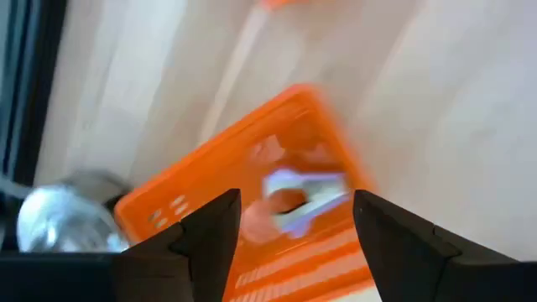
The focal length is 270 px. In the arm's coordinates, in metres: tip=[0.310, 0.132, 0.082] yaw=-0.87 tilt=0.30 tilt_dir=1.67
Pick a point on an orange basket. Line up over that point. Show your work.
Orange basket: pixel (306, 268)
Where the gripper would land: (315, 160)
Offset right in the image ≈ -0.003 m
Offset up in the image ≈ -0.072 m
Image right, in the arm's axes = (cos(yaw), sin(yaw)) = (cos(-0.87), sin(-0.87)) = (0.645, -0.764)
Image up, in the arm's axes = (-sin(yaw), cos(yaw)) = (0.764, 0.645)
Move = offset right × image right + offset up × image up = -0.003 × (0.645, -0.764) + (-0.072) × (0.764, 0.645) = (-0.057, -0.044) m
New position = tip + move = (0.310, 0.132) + (-0.057, -0.044) = (0.253, 0.088) m
Length of the move = √((-0.057)² + (-0.044)²) = 0.072 m
Lined up already (within 0.02 m)? 0.072 ≥ 0.02, so no
